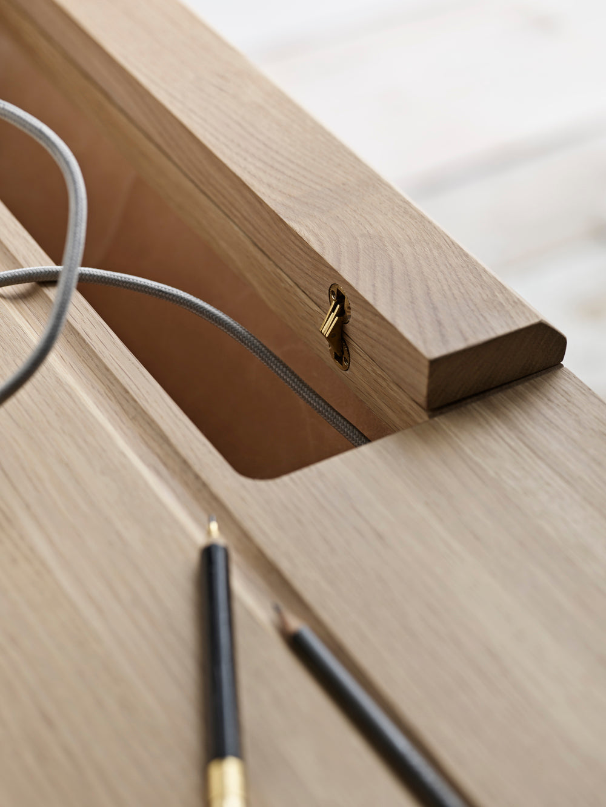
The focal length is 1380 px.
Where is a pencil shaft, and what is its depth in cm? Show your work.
Position in the image: (219, 656)
Opposite edges: (214, 543), (224, 756)
Size in the image = sqrt((224 - 214)^2 + (756 - 543)^2) = 213 px
True size ≈ 5.9 cm
Distance from the camera = focal length * true size / size in the image = 1380 * 5.9 / 213 = 38.2 cm
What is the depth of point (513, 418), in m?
0.455
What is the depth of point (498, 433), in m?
0.450
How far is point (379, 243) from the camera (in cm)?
48.8
